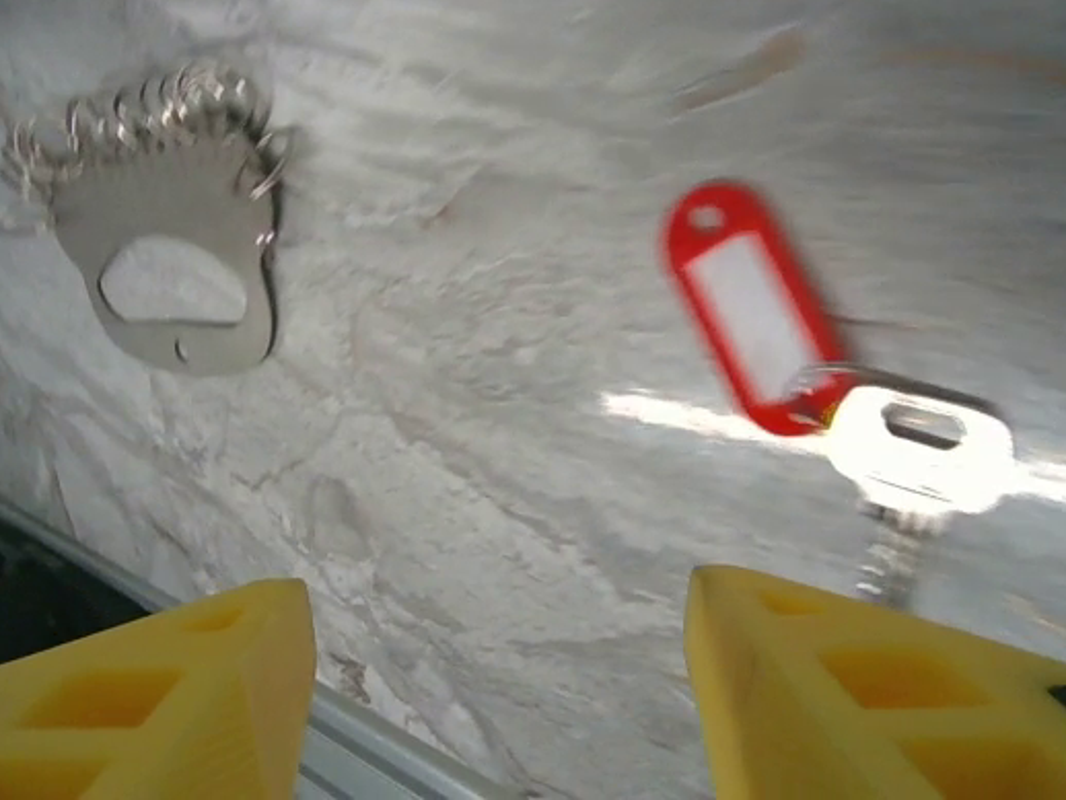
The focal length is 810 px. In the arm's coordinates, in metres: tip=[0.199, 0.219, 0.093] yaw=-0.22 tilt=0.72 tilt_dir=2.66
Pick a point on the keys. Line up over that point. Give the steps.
Keys: at (795, 352)
Where the gripper would land: (758, 411)
Offset right in the picture ≈ 0.006 m
Offset up in the picture ≈ 0.012 m
Picture right, in the arm's axes = (cos(yaw), sin(yaw)) = (cos(-0.22), sin(-0.22)) = (0.976, -0.218)
Picture up, in the arm's axes = (-sin(yaw), cos(yaw)) = (0.218, 0.976)
Move = offset right · picture right + offset up · picture up = 0.006 · (0.976, -0.218) + 0.012 · (0.218, 0.976) = (0.008, 0.010) m
Target = tip + move = (0.199, 0.219) + (0.008, 0.010) = (0.207, 0.229) m
Distance to move = √(0.008² + 0.010²) = 0.013 m
Lined up before moving (within 0.02 m)? 0.013 < 0.02, so yes
